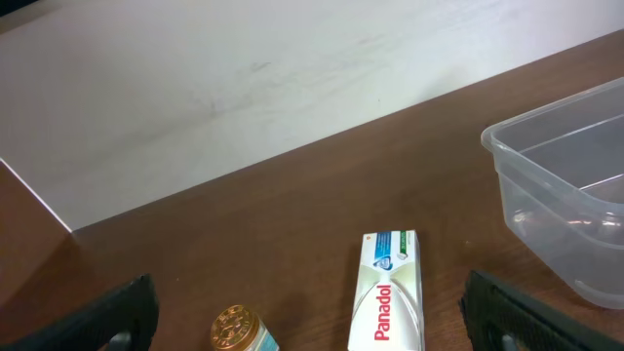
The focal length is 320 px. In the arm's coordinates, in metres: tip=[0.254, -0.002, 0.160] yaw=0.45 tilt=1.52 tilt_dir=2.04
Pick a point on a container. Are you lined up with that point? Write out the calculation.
Container: pixel (239, 332)
Going straight down, the gripper lands: below the image
Offset right in the image ≈ -0.094 m
Offset up in the image ≈ 0.077 m
Image right, in the arm's axes = (cos(yaw), sin(yaw)) = (cos(0.45), sin(0.45)) = (0.900, 0.435)
Image up, in the arm's axes = (-sin(yaw), cos(yaw)) = (-0.435, 0.900)
Move = offset right × image right + offset up × image up = -0.094 × (0.900, 0.435) + 0.077 × (-0.435, 0.900) = (-0.118, 0.028) m
Goal = tip + move = (0.254, -0.002) + (-0.118, 0.028) = (0.136, 0.026) m
Distance to move = √((-0.118)² + 0.028²) = 0.121 m
Lined up (within 0.02 m)? 0.121 ≥ 0.02, so no
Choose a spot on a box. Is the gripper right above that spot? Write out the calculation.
Box: pixel (386, 321)
Going straight down, the gripper lands: below the image
Offset right in the image ≈ 0.009 m
Offset up in the image ≈ 0.085 m
Image right, in the arm's axes = (cos(yaw), sin(yaw)) = (cos(0.45), sin(0.45)) = (0.900, 0.435)
Image up, in the arm's axes = (-sin(yaw), cos(yaw)) = (-0.435, 0.900)
Move = offset right × image right + offset up × image up = 0.009 × (0.900, 0.435) + 0.085 × (-0.435, 0.900) = (-0.029, 0.080) m
Goal = tip + move = (0.254, -0.002) + (-0.029, 0.080) = (0.225, 0.078) m
Distance to move = √((-0.029)² + 0.080²) = 0.085 m
Lined up (within 0.02 m)? 0.085 ≥ 0.02, so no
